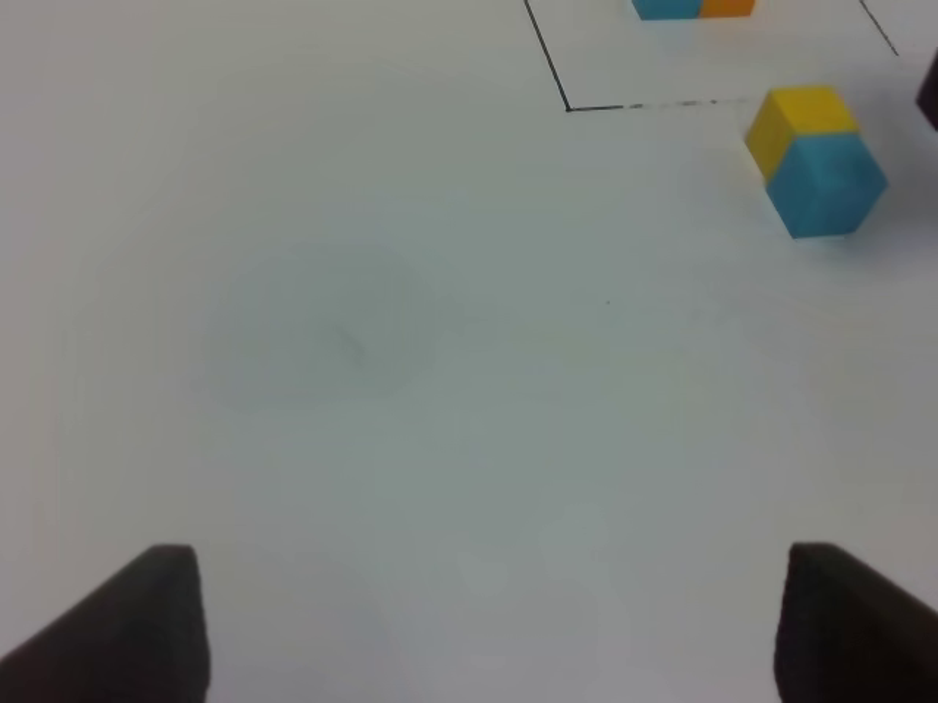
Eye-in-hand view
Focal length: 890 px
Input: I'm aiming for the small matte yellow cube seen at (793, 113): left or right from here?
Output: right
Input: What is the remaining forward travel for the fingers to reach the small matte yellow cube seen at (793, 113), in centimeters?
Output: 40
